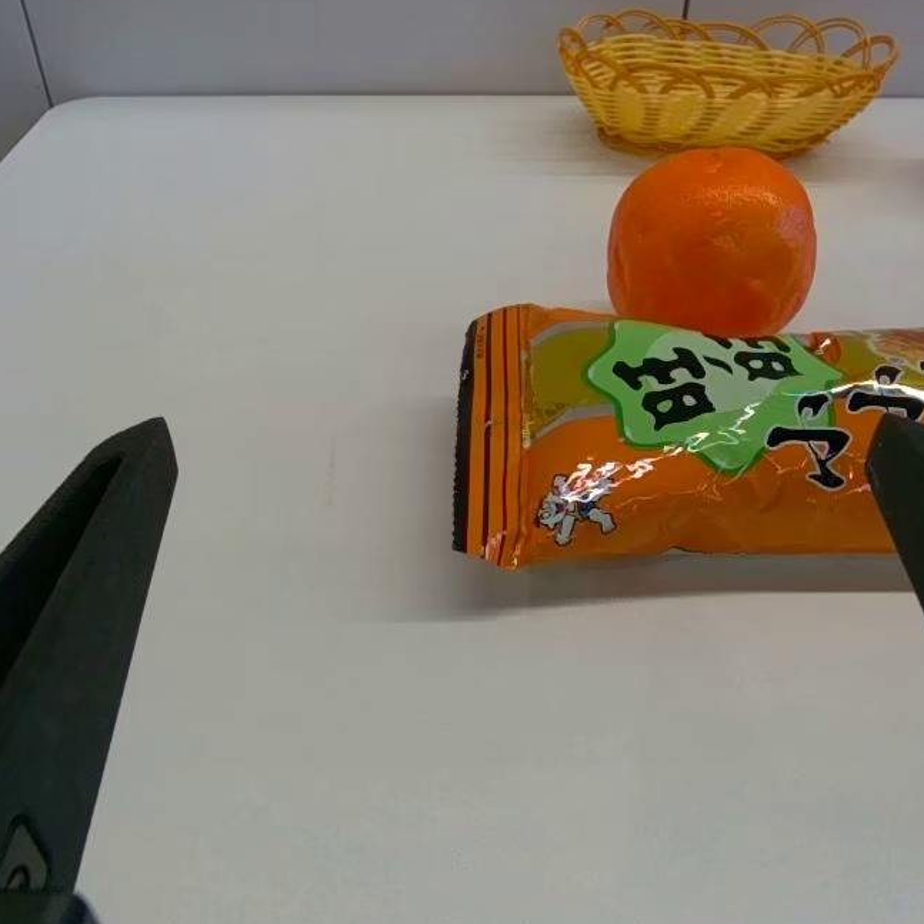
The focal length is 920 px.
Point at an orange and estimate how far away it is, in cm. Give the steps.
Pixel: (714, 240)
Endpoints: (609, 241), (816, 241)
Size in the image = 816 - 609 = 207 px
True size ~ 7.2 cm
Depth = focal length * true size / size in the image = 920 * 7.2 / 207 = 32.0 cm
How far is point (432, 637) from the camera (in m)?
0.26
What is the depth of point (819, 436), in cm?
25.5
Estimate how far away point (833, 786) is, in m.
0.22
